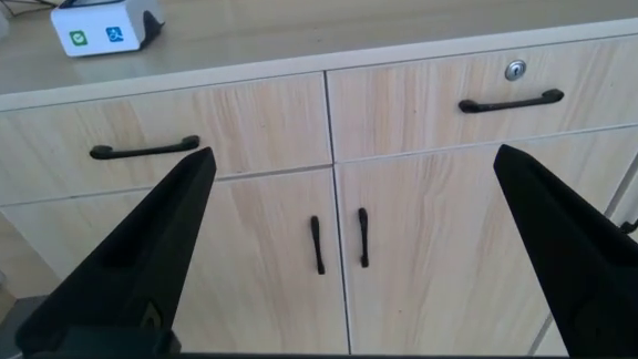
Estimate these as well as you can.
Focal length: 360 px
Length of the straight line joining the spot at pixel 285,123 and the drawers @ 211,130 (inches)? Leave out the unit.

3.5

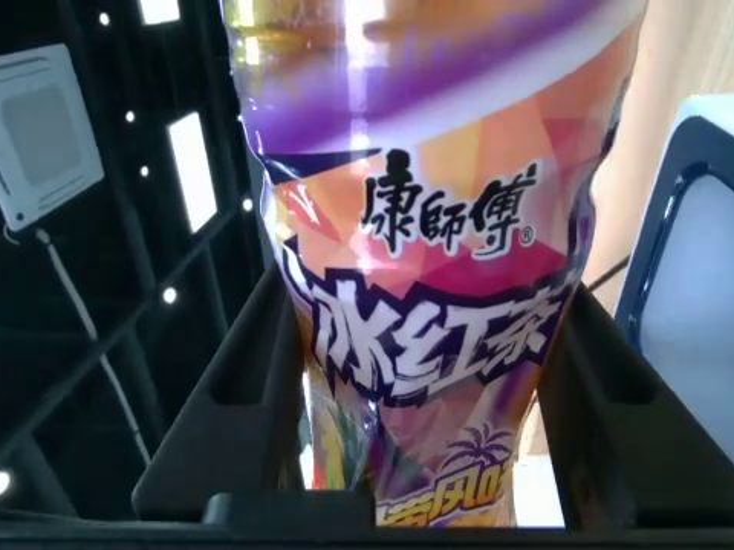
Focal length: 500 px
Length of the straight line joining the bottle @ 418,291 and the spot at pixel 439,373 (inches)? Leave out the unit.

0.7

